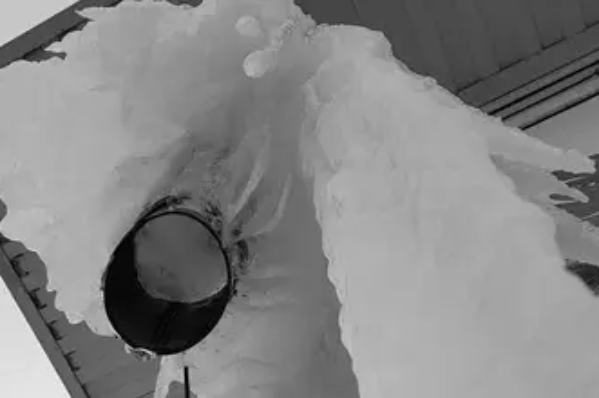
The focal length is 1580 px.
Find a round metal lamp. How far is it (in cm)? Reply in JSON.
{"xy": [169, 279], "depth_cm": 214.6}
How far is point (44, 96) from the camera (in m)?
2.154
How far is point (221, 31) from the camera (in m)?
2.107
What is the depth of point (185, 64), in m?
2.105
